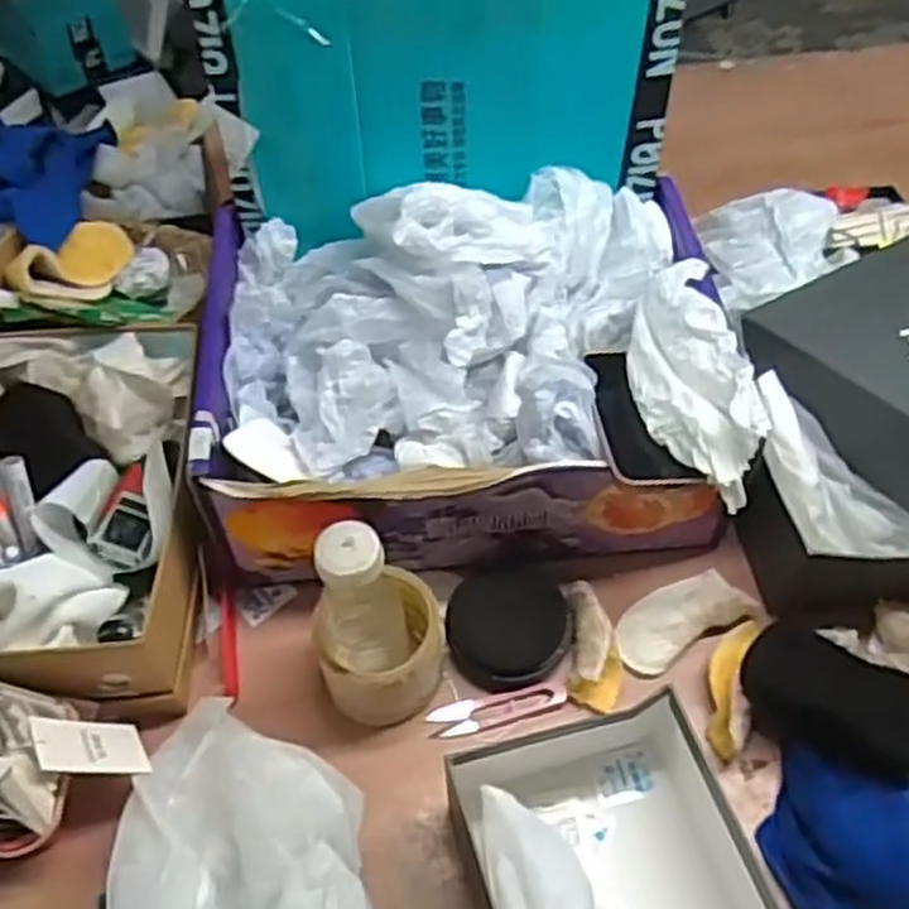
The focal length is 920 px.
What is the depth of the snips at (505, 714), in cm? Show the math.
Opposite edges: (427, 724), (567, 697)
Real span: about 10.5 cm
Span in the image = sqrt((567 - 427)^2 + (724 - 697)^2) = 143 px
Depth = focal length * real span / span in the image = 920 * 10.5 / 143 = 67.6 cm
